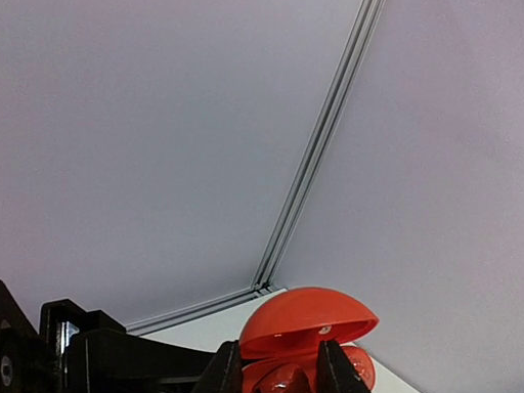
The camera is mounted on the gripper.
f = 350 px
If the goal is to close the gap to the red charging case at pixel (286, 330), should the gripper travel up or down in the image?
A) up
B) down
A) up
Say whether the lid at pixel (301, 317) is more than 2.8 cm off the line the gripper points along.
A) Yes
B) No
B) No
